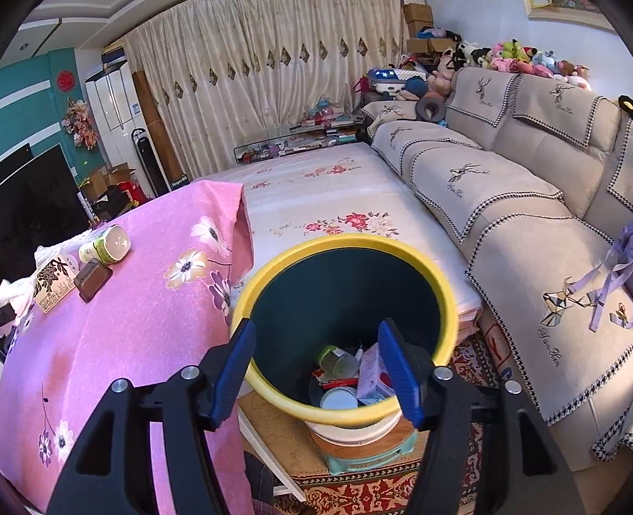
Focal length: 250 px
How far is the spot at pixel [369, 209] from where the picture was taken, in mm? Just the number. 1272
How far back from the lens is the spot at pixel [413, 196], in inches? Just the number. 51.7
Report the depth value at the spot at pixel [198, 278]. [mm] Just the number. 253
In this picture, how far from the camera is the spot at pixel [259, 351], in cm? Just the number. 27.2
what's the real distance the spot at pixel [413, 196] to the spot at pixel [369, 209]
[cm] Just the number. 28.4
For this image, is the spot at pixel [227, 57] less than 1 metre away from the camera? no
